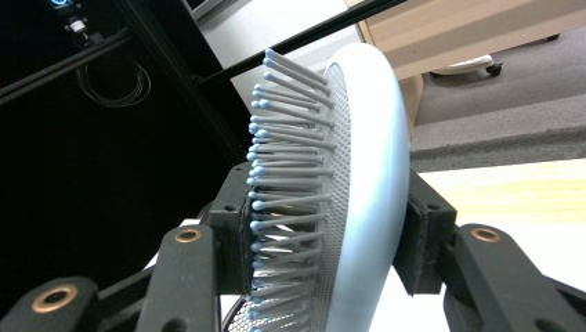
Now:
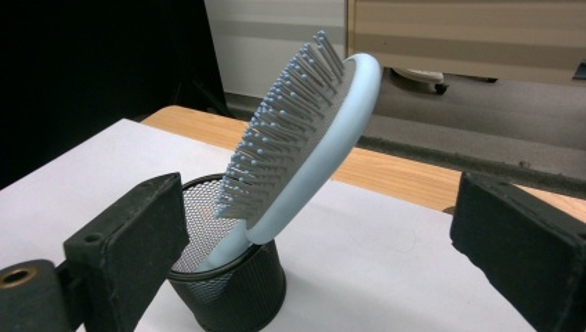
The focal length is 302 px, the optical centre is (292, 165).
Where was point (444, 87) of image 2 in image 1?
[498, 67]
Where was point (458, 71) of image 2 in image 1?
[506, 45]
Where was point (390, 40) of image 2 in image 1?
[418, 46]
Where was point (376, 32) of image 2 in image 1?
[400, 45]
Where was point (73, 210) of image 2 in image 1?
out of view
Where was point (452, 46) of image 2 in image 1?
[489, 23]
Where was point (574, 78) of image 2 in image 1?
out of view
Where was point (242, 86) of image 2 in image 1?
hidden
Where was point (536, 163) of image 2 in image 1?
out of view
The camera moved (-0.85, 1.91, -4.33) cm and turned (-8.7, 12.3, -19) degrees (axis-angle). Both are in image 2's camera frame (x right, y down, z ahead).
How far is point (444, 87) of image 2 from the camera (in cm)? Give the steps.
Same point in image 1: (498, 67)
Lens distortion: small
Without the rotation = (498, 67) rotated by (8.7, -12.3, 19) degrees = (446, 88)
Shift in x = 446 - 444 = 2 px, too small to triangulate
Depth: about 168.1 cm
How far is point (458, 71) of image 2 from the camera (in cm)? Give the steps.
Same point in image 1: (506, 45)
Lens distortion: small
Without the rotation = (506, 45) rotated by (8.7, -12.3, 19) degrees = (460, 71)
Shift in x = 460 - 458 = 2 px, too small to triangulate
Depth: about 119.3 cm
